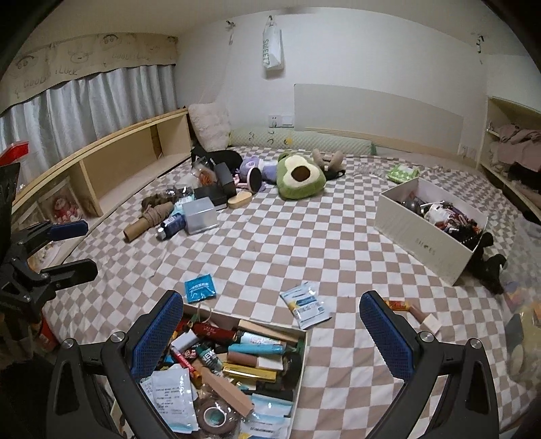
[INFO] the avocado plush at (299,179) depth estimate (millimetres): 688
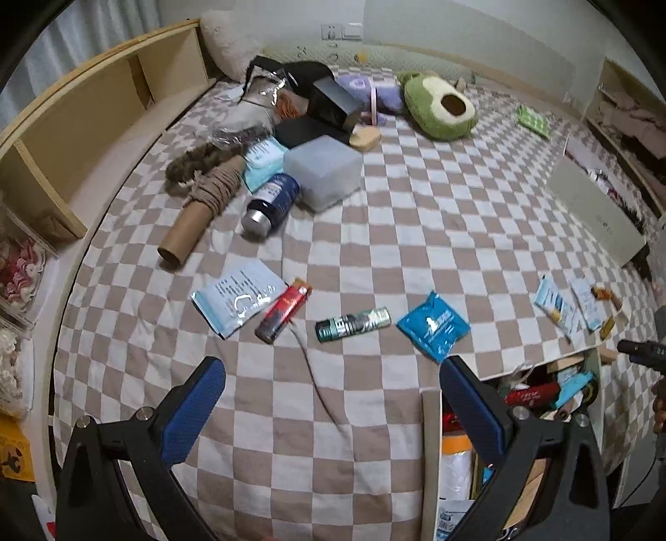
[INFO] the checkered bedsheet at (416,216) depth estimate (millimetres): 364
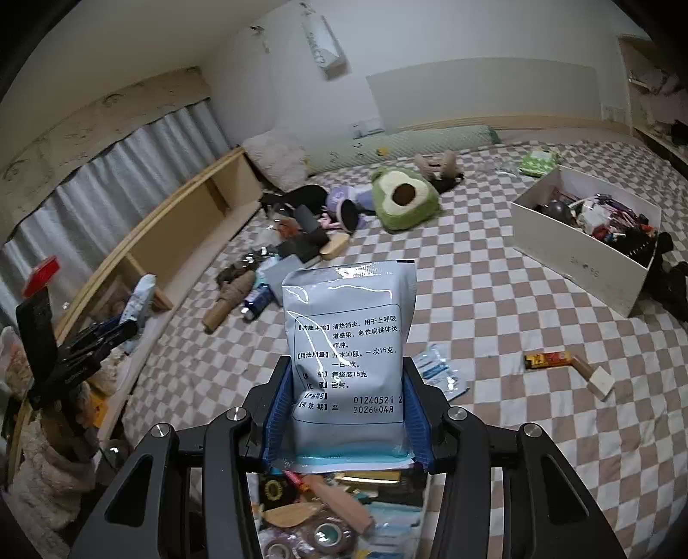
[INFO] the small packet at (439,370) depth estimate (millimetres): 372
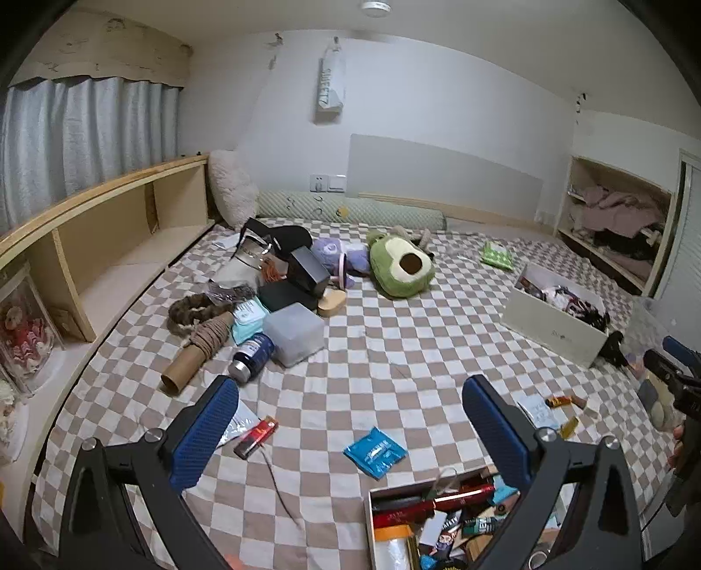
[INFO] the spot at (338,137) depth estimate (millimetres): 1100
